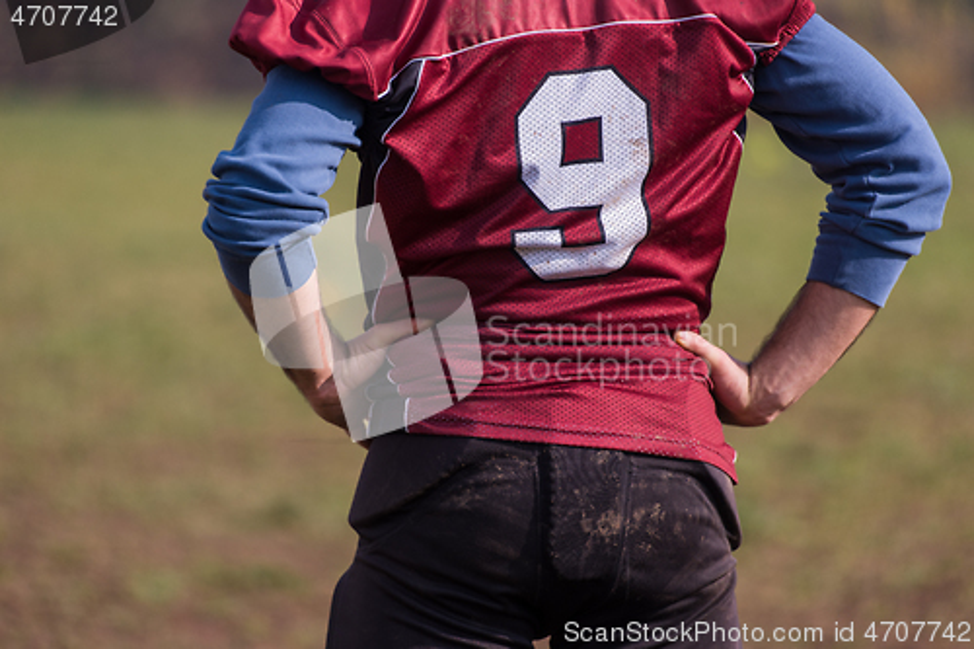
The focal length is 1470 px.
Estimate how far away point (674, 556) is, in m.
1.458
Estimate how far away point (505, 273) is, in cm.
145.2
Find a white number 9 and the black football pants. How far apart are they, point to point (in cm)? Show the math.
White number 9: pixel (587, 174), depth ≈ 145.6 cm
Black football pants: pixel (534, 550), depth ≈ 142.9 cm
Difference in the image plane ≈ 37.1 cm
Depth difference = 145.6 - 142.9 = 2.7 cm
Total distance = √(difference in the image plane² + depth difference²) = √(37.1² + 2.7²) = 37.2 cm
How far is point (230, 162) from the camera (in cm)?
138.5
